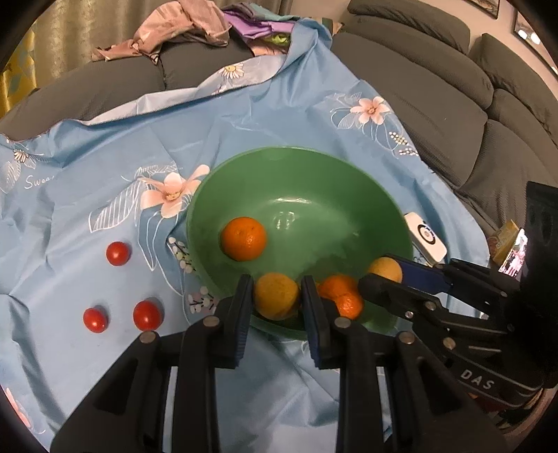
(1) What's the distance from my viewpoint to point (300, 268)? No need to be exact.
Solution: That's 9 in.
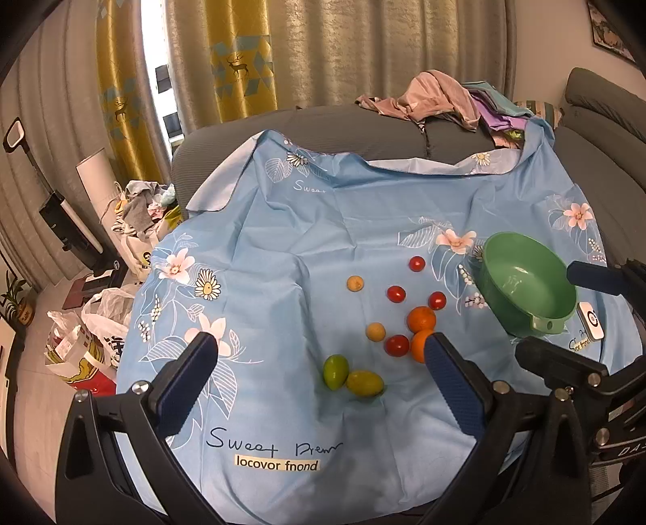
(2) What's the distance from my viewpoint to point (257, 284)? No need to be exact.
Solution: That's 15 in.
